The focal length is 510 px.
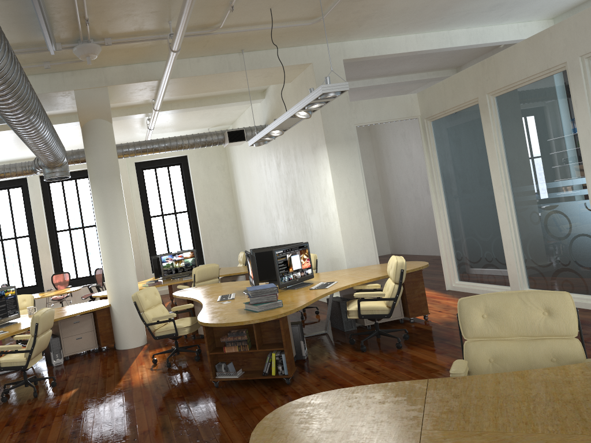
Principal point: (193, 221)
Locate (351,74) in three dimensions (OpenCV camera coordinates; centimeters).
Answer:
(336, -312, 1084)

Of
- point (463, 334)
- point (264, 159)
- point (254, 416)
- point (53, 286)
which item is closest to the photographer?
point (463, 334)

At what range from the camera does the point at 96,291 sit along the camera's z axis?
47.9ft

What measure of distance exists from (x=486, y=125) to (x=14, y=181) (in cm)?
1178

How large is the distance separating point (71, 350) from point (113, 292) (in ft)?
3.66

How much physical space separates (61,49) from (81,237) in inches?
592

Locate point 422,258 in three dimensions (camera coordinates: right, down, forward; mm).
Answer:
(6121, 980, 13685)

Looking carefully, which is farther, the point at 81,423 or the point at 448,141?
the point at 448,141

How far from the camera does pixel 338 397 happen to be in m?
2.59

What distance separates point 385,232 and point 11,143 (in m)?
11.2

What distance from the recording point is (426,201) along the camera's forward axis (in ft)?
45.2

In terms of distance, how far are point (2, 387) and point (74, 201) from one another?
48.6 feet

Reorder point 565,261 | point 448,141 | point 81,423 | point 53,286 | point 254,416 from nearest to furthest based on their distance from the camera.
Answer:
1. point 254,416
2. point 81,423
3. point 565,261
4. point 448,141
5. point 53,286

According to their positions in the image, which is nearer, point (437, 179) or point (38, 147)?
point (38, 147)

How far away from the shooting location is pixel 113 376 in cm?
658

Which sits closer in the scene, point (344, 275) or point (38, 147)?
point (344, 275)

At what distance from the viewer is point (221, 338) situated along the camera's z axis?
17.6 ft

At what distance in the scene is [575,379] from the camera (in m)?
2.35

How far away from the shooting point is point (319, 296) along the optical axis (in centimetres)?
576

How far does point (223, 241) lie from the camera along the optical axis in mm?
15213

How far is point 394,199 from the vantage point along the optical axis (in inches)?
602

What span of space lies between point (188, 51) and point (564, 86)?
16.2 ft

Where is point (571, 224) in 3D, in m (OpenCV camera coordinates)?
(4.66, 0.03, 6.31)
